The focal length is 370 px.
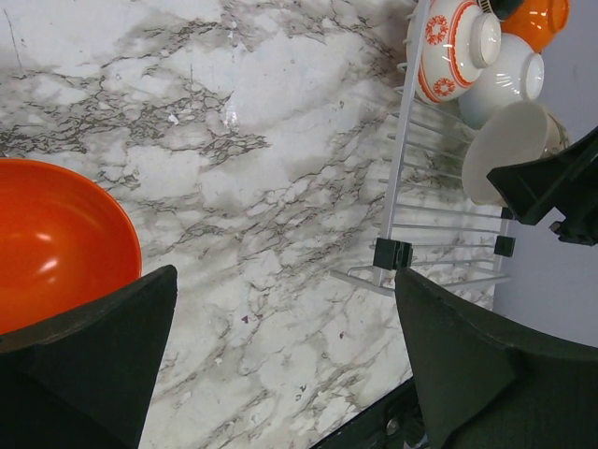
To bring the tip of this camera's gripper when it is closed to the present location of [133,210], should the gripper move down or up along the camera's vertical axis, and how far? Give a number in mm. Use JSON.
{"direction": "up", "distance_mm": 33}

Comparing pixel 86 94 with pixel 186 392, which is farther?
pixel 186 392

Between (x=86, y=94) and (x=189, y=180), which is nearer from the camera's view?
(x=86, y=94)

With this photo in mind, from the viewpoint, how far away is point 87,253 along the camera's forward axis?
233 millimetres

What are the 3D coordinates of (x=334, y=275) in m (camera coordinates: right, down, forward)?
(0.038, 0.053, 0.421)

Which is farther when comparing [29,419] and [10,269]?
[10,269]

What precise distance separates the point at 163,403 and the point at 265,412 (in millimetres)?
126

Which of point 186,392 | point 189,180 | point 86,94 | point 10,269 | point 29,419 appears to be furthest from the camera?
point 186,392

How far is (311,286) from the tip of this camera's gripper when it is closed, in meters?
0.267

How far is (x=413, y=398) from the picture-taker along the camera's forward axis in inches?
23.66

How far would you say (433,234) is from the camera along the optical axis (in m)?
0.559

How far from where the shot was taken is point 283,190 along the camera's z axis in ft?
1.188

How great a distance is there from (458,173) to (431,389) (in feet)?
1.731

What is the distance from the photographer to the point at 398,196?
0.486m

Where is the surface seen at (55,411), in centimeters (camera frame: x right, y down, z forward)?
(-5.1, 3.8, 7.5)

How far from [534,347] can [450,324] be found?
0.084ft

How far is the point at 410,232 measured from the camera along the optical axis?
519mm

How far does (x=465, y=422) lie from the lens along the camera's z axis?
0.282ft

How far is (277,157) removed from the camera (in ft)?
1.148

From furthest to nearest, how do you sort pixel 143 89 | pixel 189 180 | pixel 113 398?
pixel 189 180
pixel 143 89
pixel 113 398

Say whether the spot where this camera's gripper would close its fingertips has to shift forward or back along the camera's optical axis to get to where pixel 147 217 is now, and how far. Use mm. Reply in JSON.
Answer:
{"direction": "forward", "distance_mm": 134}

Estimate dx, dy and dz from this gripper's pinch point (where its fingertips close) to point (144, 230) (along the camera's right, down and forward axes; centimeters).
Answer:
(-11.6, -1.8, 13.4)

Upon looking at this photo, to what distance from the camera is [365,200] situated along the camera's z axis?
44.5cm

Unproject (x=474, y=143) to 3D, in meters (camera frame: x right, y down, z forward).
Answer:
(0.204, -0.101, 0.432)

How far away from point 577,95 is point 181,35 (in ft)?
2.200

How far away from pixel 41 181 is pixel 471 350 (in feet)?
0.709

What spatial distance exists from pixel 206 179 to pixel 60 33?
135mm
